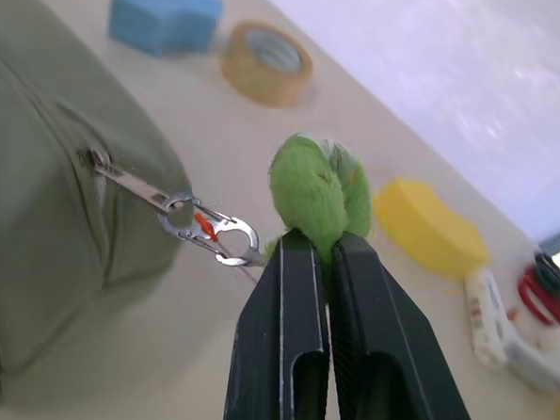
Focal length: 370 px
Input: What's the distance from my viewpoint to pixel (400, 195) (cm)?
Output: Estimated at 38.8 cm.
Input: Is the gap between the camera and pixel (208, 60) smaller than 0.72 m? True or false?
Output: True
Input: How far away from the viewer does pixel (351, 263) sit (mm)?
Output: The camera is 75 mm from pixel (351, 263).
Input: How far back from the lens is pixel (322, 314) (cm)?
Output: Roughly 6.4 cm from the viewpoint.
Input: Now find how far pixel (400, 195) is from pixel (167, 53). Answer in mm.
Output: Close to 292 mm.
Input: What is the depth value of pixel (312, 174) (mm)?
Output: Estimated at 88 mm.
